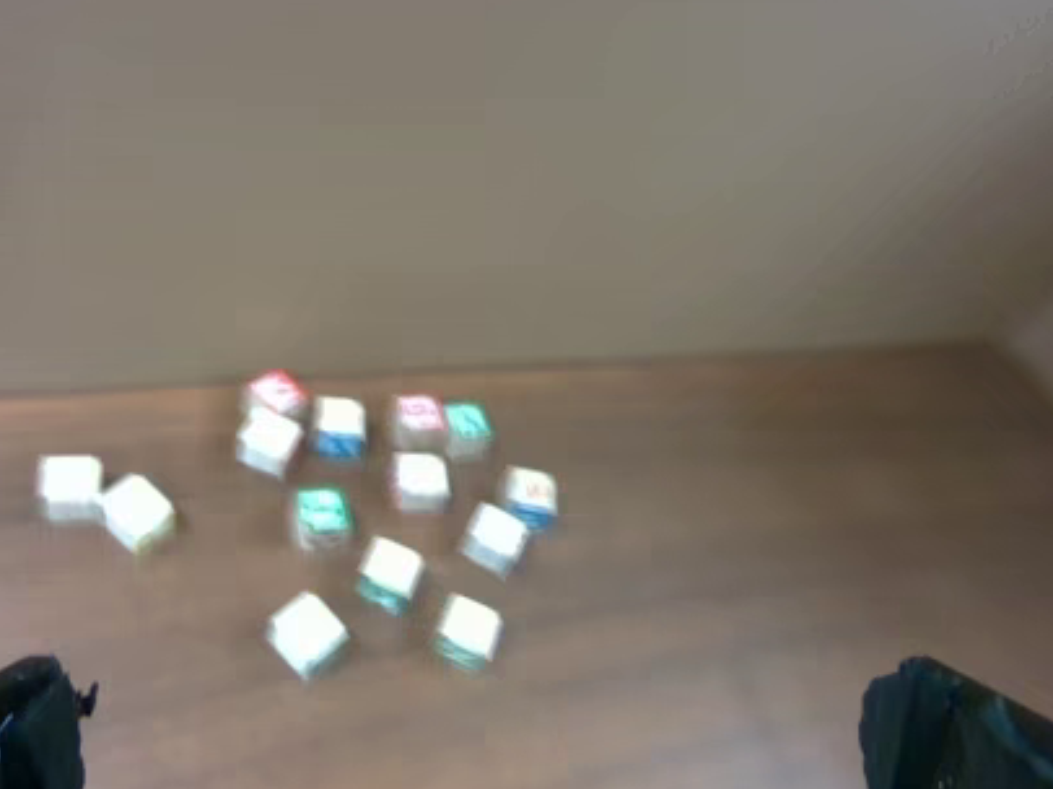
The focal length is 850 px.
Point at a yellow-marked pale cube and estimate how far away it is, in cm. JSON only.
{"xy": [136, 504], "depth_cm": 52.1}
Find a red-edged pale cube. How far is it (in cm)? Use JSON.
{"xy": [273, 390], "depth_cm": 60.0}
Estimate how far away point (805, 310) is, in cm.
80.6
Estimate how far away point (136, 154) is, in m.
0.46
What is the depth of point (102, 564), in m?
0.52
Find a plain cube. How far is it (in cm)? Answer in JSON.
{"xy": [304, 629], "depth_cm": 50.0}
